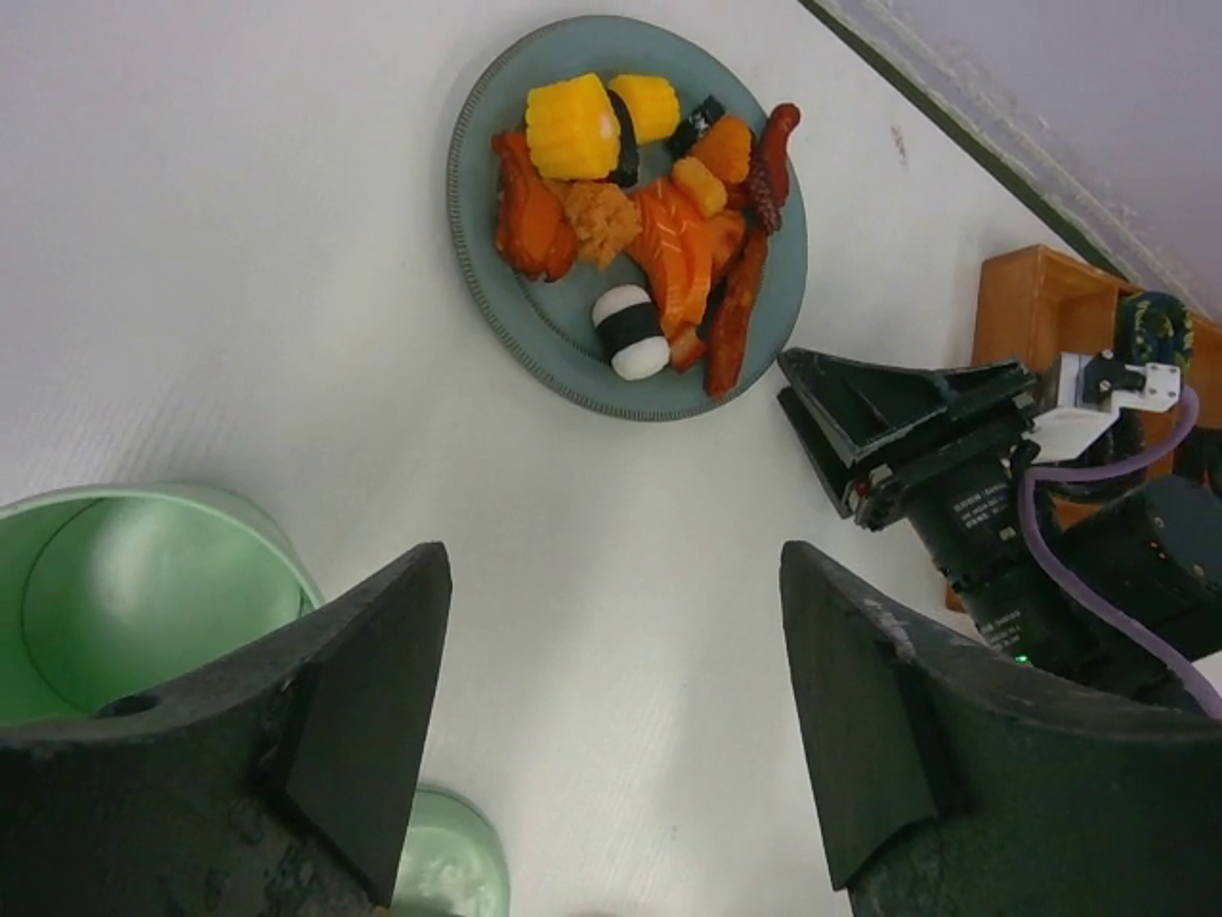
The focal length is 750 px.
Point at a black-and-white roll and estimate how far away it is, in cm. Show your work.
Location: (634, 344)
Endpoints: (615, 287), (647, 377)
Size in pixels = √((647 - 615)² + (377 - 287)²) = 96 px
Actual size ≈ 4.9 cm
Distance = focal length × actual size / size in pixels = 750 × 4.9 / 96 = 38.3 cm
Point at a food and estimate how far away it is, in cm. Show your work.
Location: (569, 115)
Endpoints: (560, 82), (584, 179)
Size in pixels = √((584 - 560)² + (179 - 82)²) = 100 px
Actual size ≈ 4.5 cm
Distance = focal length × actual size / size in pixels = 750 × 4.5 / 100 = 33.8 cm
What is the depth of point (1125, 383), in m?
0.39
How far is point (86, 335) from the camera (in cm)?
30.8
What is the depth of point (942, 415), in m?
0.37
